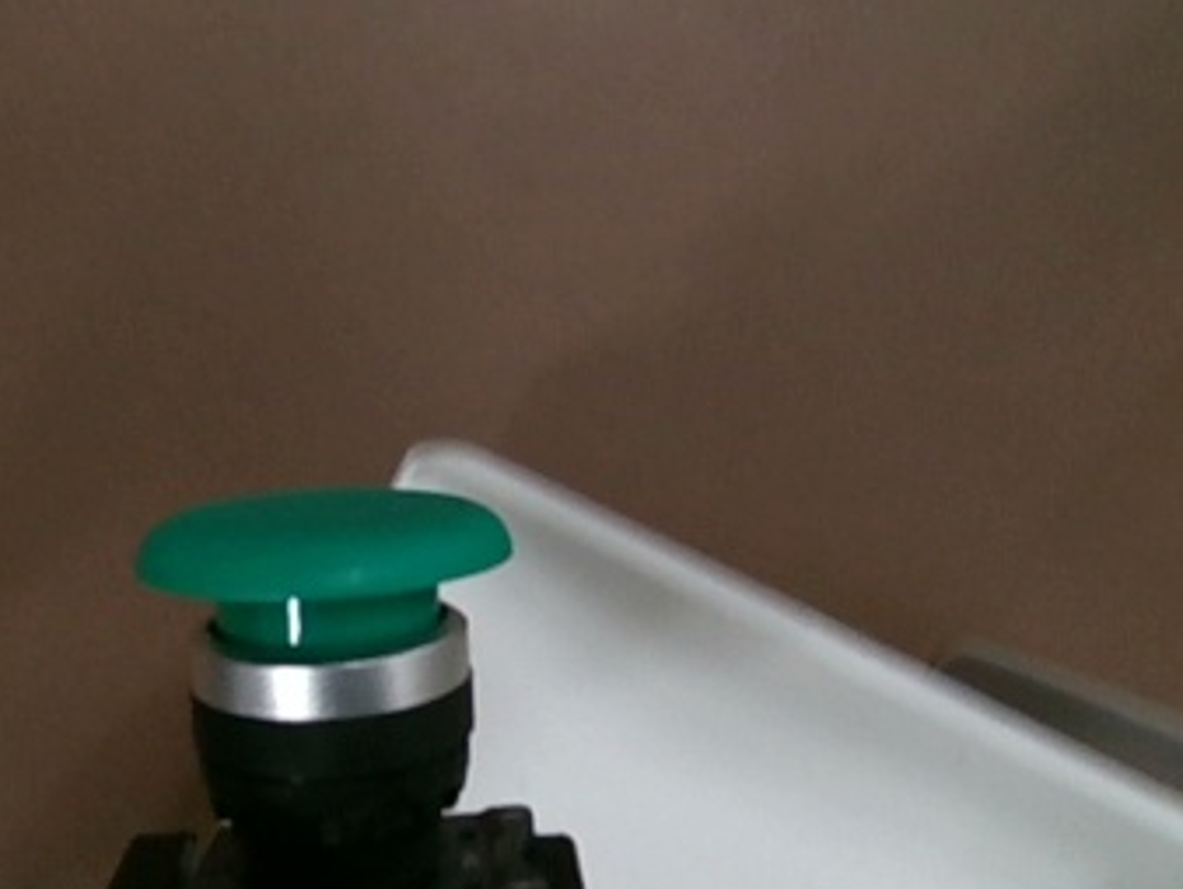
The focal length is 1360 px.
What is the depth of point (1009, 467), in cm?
37.9
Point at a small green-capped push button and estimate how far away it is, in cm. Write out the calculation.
Pixel: (327, 572)
Edge pixels: (141, 575), (467, 575)
Size in the image = 467 - 141 = 326 px
True size ≈ 3.3 cm
Depth = focal length · true size / size in the image = 1360 · 3.3 / 326 = 13.8 cm
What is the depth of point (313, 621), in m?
0.133
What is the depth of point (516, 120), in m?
0.364
